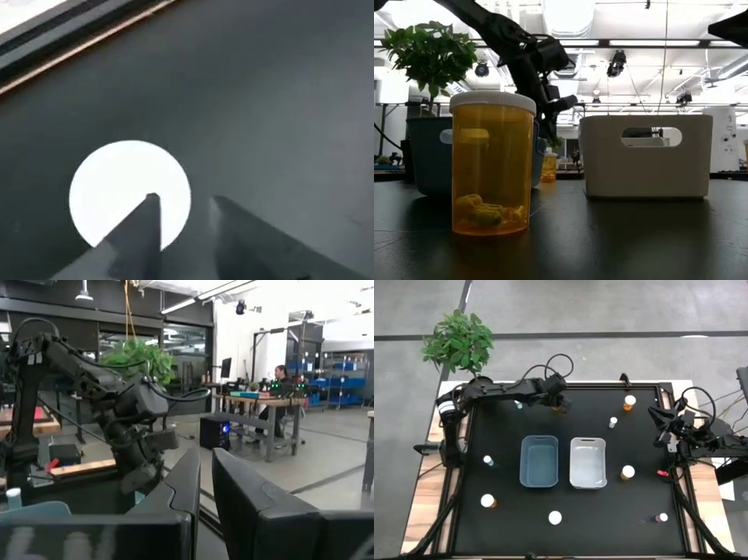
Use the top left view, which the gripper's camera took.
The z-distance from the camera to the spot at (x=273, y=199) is 20.7 cm.
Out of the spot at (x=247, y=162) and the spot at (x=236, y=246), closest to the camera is the spot at (x=236, y=246).
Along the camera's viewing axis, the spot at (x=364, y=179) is 21.8 cm out.
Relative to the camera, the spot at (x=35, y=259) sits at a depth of 18.0 cm.
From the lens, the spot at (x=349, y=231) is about 20.9 cm away.
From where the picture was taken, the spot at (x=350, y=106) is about 22.9 cm away.
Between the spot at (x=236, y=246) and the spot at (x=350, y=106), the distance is 17.8 cm.
